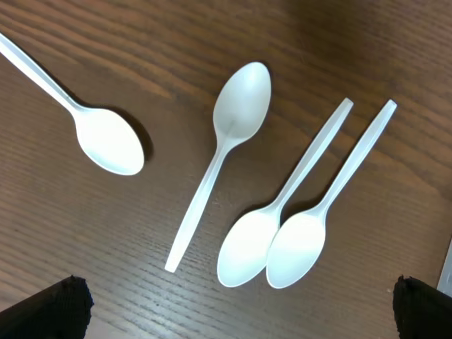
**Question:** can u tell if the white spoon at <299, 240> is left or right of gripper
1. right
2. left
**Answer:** 1.

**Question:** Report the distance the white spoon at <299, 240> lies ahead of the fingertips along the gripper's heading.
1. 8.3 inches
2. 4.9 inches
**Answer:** 2.

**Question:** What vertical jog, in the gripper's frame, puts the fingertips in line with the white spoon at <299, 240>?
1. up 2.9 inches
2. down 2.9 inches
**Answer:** 2.

